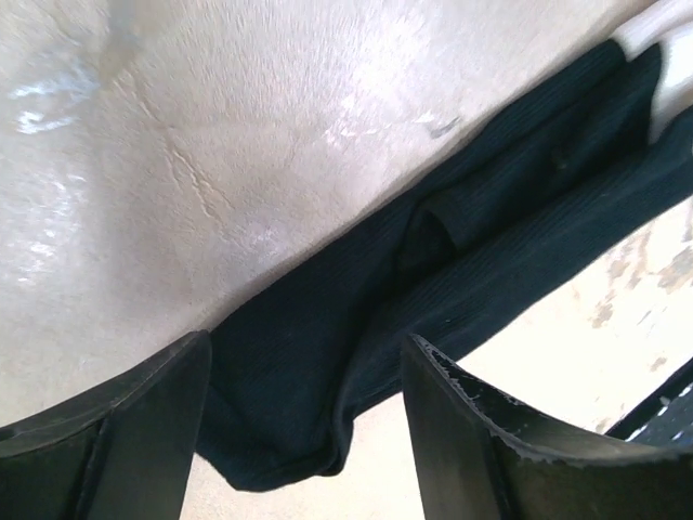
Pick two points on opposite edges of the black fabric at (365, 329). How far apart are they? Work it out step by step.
Real size ≈ 20.7 cm
Edge pixels: (205, 456), (650, 105)
Size in pixels = √((650 - 205)² + (456 - 105)²) = 567 px
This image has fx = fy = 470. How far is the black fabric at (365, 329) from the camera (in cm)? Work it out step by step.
Distance = focal length × real size / size in pixels = 470 × 20.7 / 567 = 17.2 cm
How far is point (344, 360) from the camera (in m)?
0.187
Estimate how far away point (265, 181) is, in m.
0.150
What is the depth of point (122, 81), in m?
0.124
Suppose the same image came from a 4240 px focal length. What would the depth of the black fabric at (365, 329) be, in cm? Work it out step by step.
Distance = focal length × real size / size in pixels = 4240 × 20.7 / 567 = 154.8 cm
